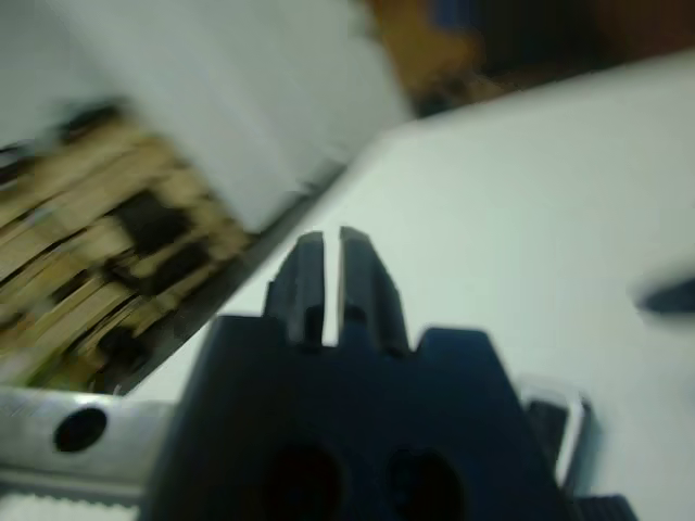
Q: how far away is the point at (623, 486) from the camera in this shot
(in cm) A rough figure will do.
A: 20 cm
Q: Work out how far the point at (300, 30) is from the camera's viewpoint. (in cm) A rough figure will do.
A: 264 cm
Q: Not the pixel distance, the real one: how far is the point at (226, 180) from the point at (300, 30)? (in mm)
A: 1378 mm
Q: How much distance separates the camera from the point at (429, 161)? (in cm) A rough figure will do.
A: 76 cm
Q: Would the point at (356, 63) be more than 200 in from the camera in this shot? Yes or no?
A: no
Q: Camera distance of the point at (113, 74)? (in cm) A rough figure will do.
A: 231 cm
